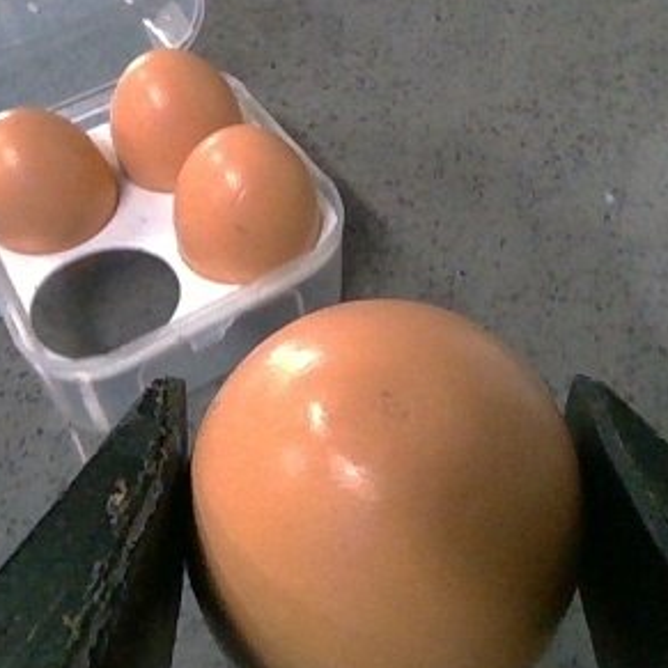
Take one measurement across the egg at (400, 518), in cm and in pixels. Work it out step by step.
Real size ≈ 3.6 cm
Opposite edges: (196, 518), (579, 518)
Size in the image = 579 - 196 = 383 px
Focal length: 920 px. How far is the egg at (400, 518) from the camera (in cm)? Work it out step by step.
Depth = focal length × real size / size in the image = 920 × 3.6 / 383 = 8.6 cm
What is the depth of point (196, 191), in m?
0.254
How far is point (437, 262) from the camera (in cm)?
29.7
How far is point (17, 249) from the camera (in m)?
0.274
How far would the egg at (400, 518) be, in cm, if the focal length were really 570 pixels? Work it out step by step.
Depth = focal length × real size / size in the image = 570 × 3.6 / 383 = 5.4 cm
